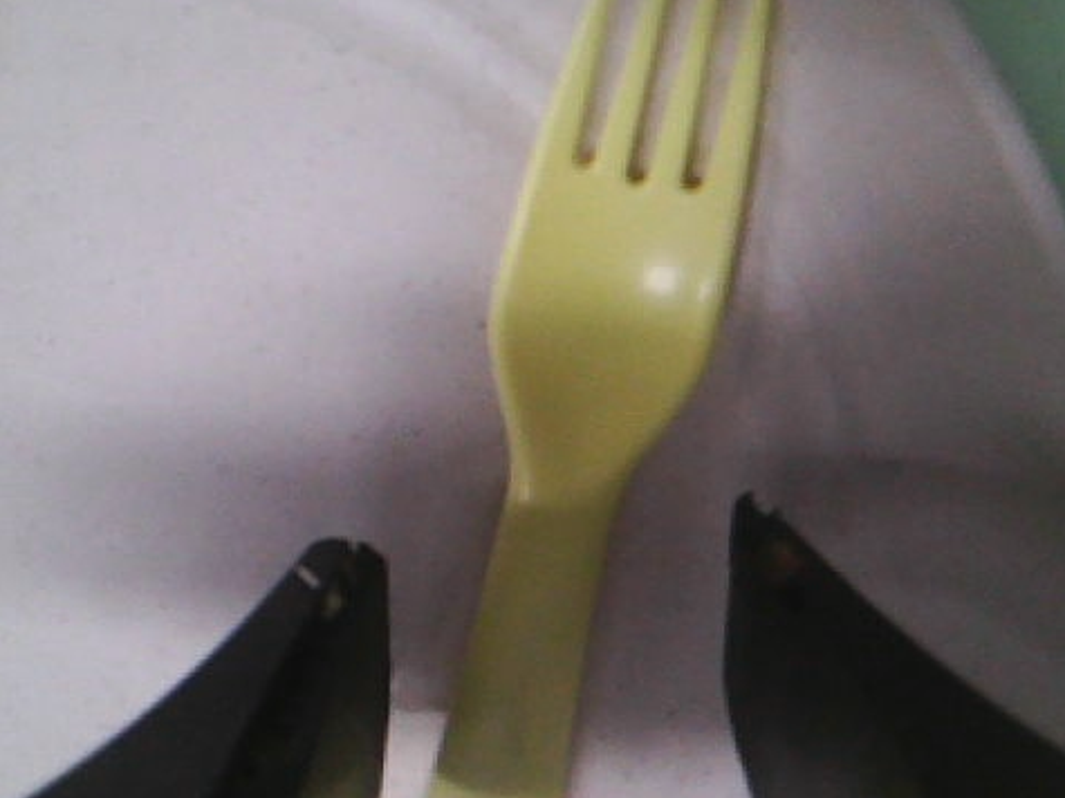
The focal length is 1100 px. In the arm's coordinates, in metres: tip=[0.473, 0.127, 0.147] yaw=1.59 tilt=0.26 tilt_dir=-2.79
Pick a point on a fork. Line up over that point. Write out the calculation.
Fork: pixel (617, 265)
Spot straight below the gripper: (566, 568)
Gap right in the picture ≈ 0.007 m
Gap up in the picture ≈ 0.036 m
Picture right, in the arm's axes = (cos(yaw), sin(yaw)) = (cos(1.59), sin(1.59)) = (-0.019, 1.000)
Picture up, in the arm's axes = (-sin(yaw), cos(yaw)) = (-1.000, -0.019)
Move = gap right × picture right + gap up × picture up = 0.007 × (-0.019, 1.000) + 0.036 × (-1.000, -0.019) = (-0.036, 0.006) m
Target = tip + move = (0.473, 0.127) + (-0.036, 0.006) = (0.437, 0.133) m
Distance to move = √((-0.036)² + 0.006²) = 0.036 m
Lined up before moving (within 0.02 m)? 0.036 ≥ 0.02, so no
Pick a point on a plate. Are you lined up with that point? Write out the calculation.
Plate: pixel (200, 70)
Spot straight below the gripper: (566, 568)
Gap right in the picture ≈ -0.043 m
Gap up in the picture ≈ 0.060 m
Picture right, in the arm's axes = (cos(yaw), sin(yaw)) = (cos(1.59), sin(1.59)) = (-0.019, 1.000)
Picture up, in the arm's axes = (-sin(yaw), cos(yaw)) = (-1.000, -0.019)
Move = gap right × picture right + gap up × picture up = -0.043 × (-0.019, 1.000) + 0.060 × (-1.000, -0.019) = (-0.059, -0.044) m
Target = tip + move = (0.473, 0.127) + (-0.059, -0.044) = (0.414, 0.083) m
Distance to move = √((-0.059)² + (-0.044)²) = 0.074 m
Lined up (within 0.02 m)? 0.074 ≥ 0.02, so no
